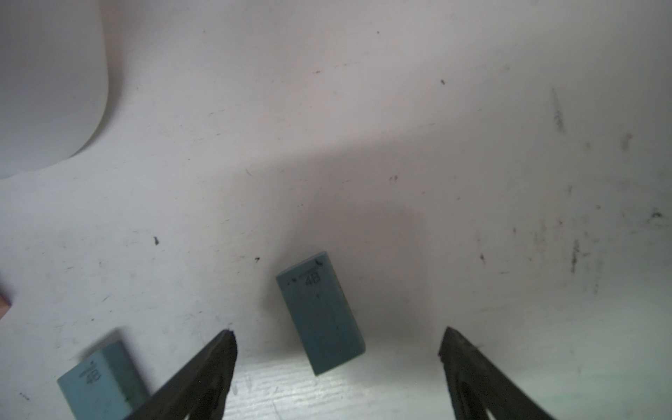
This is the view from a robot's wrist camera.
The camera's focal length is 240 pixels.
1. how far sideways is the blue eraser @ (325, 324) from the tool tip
0.6cm to the left
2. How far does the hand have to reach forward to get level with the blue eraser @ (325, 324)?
about 0.9cm
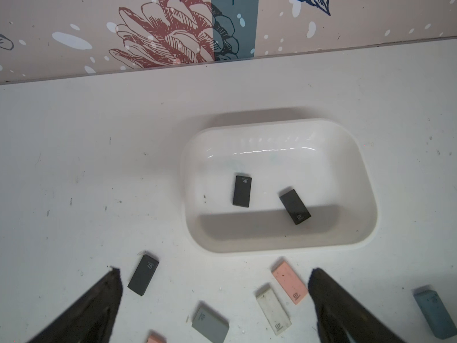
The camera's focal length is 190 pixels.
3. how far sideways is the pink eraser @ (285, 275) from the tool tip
10.0cm to the right
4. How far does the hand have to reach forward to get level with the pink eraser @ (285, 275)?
about 11.2cm
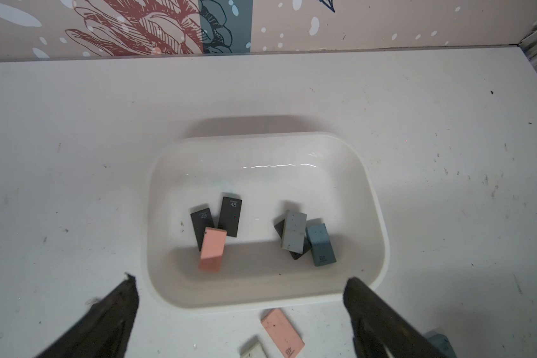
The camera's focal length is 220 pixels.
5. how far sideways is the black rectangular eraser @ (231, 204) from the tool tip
0.8cm to the left
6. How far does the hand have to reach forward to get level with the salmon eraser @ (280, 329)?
about 7.2cm
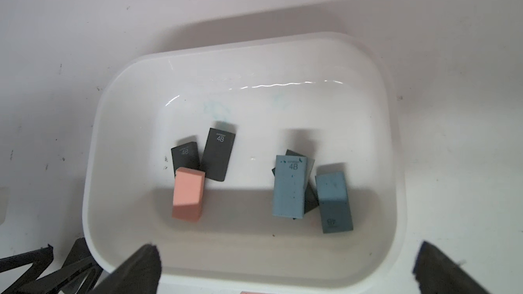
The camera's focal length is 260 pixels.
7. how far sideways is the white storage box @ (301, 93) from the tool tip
1.3cm to the right
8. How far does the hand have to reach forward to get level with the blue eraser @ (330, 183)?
about 11.2cm
